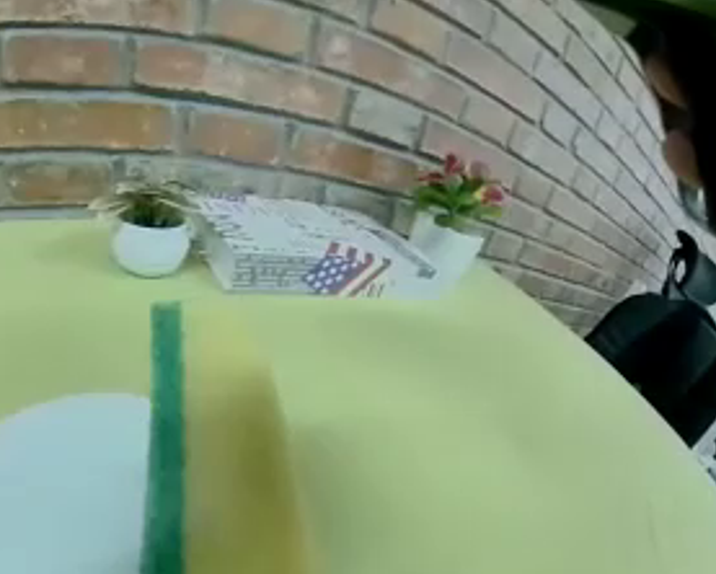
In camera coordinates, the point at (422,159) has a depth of 0.603 metres.
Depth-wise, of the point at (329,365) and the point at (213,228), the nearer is the point at (329,365).
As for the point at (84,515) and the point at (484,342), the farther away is the point at (484,342).
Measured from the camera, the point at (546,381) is 0.411 metres away.
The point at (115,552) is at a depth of 0.096 metres.
